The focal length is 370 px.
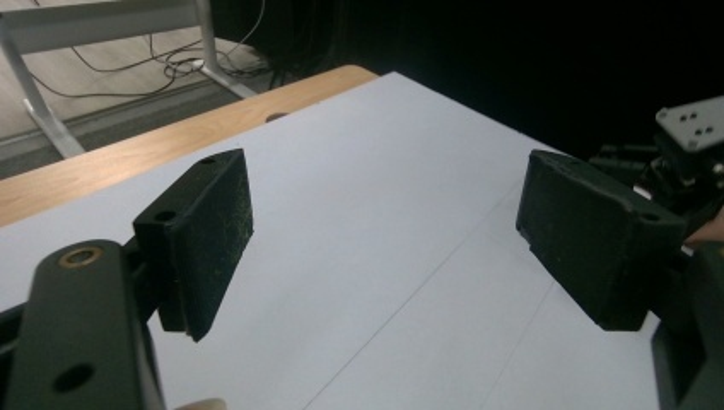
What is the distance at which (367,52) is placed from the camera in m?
1.608

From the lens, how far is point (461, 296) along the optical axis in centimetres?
33.9

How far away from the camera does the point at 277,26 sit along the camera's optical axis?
1.822 m

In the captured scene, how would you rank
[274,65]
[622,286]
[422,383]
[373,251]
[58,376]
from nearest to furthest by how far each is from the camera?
[58,376] → [622,286] → [422,383] → [373,251] → [274,65]

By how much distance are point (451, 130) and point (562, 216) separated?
487mm

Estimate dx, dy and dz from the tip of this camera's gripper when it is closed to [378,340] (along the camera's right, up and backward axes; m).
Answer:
(0.009, -0.113, -0.188)

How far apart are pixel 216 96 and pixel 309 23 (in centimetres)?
59.5

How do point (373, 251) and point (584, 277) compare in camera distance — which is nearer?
point (584, 277)

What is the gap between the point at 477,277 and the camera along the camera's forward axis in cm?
35.7

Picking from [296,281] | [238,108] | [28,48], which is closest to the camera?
[296,281]

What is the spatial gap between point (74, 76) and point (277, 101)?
6.040ft

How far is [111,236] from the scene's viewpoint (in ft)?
1.096

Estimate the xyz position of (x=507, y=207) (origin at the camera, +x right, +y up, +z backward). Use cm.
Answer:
(17.5, -0.3, -44.2)

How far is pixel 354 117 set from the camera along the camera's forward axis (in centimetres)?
54.3

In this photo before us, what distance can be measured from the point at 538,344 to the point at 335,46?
4.996 ft

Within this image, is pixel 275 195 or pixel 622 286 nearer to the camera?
pixel 622 286

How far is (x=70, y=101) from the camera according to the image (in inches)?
65.14

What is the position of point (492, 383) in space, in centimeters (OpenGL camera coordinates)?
(10.1, -13.7, -28.3)

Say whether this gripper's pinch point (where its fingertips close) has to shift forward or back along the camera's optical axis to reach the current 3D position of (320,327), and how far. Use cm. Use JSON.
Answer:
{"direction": "forward", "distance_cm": 18.9}

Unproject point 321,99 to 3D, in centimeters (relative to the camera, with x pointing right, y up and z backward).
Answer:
(-6.6, 17.4, -61.3)

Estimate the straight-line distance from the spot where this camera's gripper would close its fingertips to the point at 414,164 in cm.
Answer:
37.8

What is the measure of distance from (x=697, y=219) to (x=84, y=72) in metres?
2.377

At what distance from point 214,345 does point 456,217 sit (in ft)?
0.902

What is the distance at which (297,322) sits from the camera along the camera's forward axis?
29.7cm

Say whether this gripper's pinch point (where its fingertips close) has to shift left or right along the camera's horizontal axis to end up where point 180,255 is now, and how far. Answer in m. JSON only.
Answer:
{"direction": "left", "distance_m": 0.040}

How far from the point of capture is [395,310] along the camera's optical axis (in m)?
0.318

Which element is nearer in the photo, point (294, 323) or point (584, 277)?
point (584, 277)
